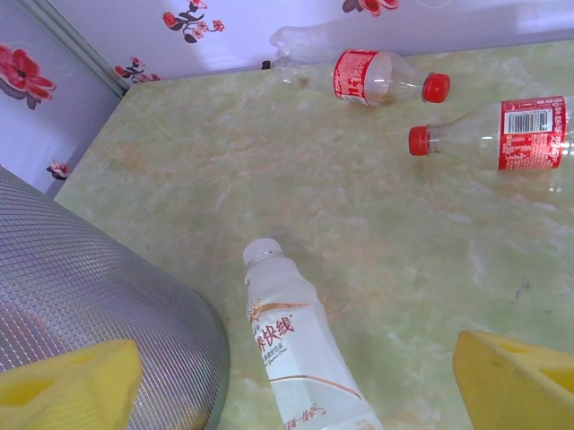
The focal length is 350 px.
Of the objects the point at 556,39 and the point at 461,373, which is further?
the point at 556,39

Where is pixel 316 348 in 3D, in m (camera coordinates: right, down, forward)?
(0.020, 0.102, 0.267)

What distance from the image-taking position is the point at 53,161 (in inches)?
27.99

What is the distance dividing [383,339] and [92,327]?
229mm

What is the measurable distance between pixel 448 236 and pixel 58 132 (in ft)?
2.49

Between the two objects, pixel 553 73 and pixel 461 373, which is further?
pixel 553 73

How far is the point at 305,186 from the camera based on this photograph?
427 millimetres

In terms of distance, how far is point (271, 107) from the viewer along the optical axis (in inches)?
20.83

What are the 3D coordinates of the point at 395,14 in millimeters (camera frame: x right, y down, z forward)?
(137, -260, 448)

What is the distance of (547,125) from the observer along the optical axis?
0.28 meters

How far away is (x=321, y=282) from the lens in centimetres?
35.7

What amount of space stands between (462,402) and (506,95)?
12.47 inches

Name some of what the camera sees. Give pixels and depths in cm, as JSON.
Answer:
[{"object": "white-capped bottle", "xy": [291, 340], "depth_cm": 27.1}, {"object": "bin wall", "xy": [90, 278], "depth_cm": 22.0}]

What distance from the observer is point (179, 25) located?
0.59 metres

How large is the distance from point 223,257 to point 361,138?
8.78 inches

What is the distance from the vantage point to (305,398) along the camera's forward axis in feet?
0.81

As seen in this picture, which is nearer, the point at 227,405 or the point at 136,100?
the point at 227,405

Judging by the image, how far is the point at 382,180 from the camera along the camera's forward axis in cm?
38.9
